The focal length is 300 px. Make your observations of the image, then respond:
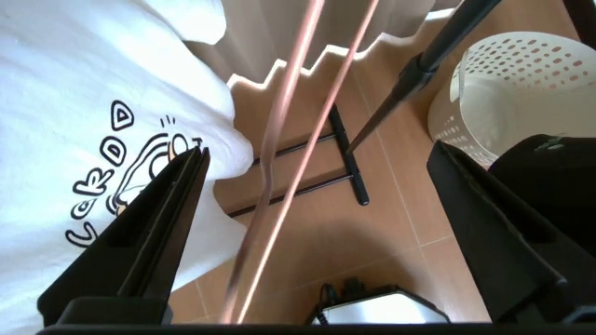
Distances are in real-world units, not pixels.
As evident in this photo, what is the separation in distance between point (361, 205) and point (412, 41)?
663 millimetres

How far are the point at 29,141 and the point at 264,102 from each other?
0.982 m

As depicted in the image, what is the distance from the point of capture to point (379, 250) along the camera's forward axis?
1.111 meters

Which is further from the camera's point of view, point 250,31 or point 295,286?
point 295,286

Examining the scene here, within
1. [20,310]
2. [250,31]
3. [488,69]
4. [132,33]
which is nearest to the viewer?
[20,310]

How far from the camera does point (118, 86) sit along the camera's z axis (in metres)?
0.324

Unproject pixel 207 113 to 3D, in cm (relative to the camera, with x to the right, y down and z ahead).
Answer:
(-15.3, -9.0, 52.6)

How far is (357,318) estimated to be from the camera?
845 mm

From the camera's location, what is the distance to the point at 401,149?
1.141 m

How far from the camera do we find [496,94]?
110.7 centimetres

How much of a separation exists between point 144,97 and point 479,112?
1152mm

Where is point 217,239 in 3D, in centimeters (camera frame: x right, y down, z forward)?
(-15.1, 14.3, 58.5)

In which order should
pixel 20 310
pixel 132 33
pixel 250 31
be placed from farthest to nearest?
pixel 250 31 → pixel 132 33 → pixel 20 310

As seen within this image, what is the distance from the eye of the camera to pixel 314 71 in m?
1.187

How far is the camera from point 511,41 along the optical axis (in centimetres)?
87.0

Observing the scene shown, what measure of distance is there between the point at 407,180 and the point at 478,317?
53.7 cm

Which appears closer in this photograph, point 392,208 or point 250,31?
point 250,31

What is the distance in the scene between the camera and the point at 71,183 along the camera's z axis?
27.3 centimetres

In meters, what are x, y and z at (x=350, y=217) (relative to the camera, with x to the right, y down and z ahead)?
(0.204, 0.193, 1.130)

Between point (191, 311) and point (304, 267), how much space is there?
0.451 meters

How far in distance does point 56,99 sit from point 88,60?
0.190 feet

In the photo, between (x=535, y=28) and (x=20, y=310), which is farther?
(x=535, y=28)

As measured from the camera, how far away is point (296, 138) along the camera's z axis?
45.91 inches
